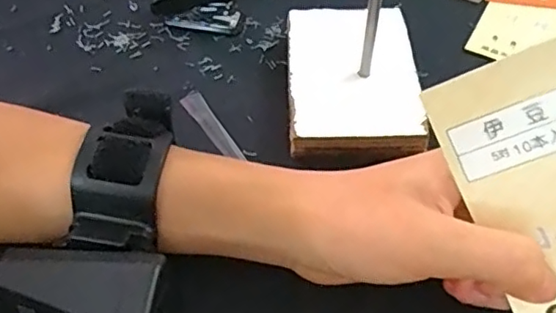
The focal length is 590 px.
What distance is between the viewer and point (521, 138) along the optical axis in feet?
0.678

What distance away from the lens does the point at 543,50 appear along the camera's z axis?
0.198 meters

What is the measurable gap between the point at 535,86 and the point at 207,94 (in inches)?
7.14

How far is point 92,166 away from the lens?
0.758 ft

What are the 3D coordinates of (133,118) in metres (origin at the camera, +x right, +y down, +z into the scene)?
(-0.062, -0.016, 0.245)

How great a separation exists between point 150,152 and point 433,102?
4.38 inches

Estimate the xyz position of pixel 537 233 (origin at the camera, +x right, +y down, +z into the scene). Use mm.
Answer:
(90, 26, 213)

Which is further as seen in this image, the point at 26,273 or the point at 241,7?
the point at 241,7

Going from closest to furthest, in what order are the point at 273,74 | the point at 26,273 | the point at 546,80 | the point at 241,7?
1. the point at 546,80
2. the point at 26,273
3. the point at 273,74
4. the point at 241,7

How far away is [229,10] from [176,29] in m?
0.036

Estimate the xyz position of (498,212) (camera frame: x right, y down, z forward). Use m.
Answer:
(0.078, 0.019, 0.216)

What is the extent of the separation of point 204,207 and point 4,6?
0.240 m

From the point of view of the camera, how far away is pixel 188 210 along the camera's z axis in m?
0.237

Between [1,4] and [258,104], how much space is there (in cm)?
19.5

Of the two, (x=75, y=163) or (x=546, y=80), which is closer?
(x=546, y=80)

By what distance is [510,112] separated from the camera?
206 mm

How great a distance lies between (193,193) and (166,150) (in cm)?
2.1

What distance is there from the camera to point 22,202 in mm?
234

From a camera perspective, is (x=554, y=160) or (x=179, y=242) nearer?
(x=554, y=160)

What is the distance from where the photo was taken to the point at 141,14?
1.240ft

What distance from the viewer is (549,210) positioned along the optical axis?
0.689 ft

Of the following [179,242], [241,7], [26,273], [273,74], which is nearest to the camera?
[26,273]

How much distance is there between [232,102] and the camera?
331 mm
